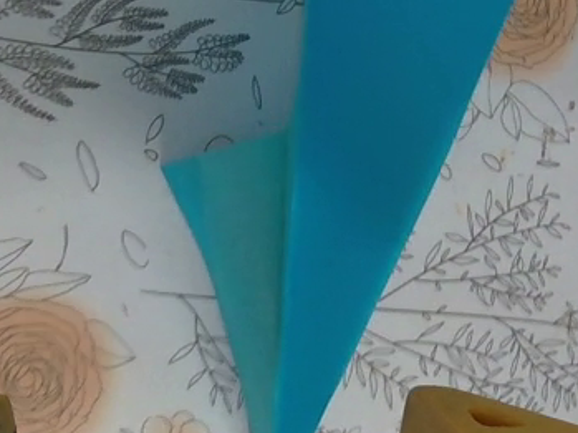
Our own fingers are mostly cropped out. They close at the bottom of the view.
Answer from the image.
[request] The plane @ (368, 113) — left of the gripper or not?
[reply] No.
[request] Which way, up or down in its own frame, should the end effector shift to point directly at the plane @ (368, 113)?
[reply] Up.
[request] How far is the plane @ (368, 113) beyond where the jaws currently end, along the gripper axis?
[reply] ~6.4 centimeters.
